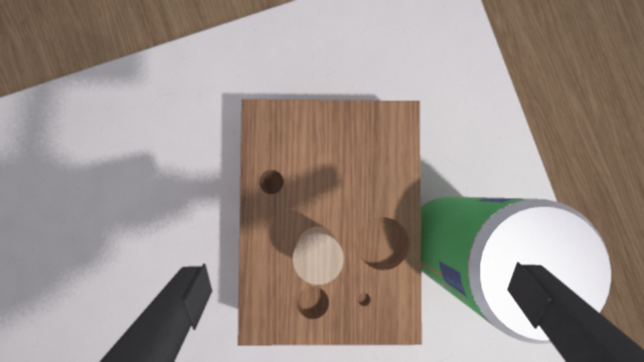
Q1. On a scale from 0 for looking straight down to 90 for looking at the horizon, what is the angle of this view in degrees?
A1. 2

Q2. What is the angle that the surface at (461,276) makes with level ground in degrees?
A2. 90

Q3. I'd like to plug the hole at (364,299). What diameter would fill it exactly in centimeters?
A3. 1

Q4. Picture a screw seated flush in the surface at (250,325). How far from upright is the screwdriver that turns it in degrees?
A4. 0

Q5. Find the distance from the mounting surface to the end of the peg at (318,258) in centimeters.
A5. 3

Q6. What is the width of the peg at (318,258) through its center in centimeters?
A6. 3

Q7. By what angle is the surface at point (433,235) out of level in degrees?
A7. 90

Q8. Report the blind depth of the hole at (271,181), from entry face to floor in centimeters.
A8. 2

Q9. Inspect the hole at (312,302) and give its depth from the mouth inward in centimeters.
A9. 1

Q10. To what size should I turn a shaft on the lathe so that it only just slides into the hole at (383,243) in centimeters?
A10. 4

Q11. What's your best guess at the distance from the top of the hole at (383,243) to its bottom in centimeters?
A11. 1

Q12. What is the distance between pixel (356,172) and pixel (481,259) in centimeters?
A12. 9

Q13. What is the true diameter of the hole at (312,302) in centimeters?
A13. 2

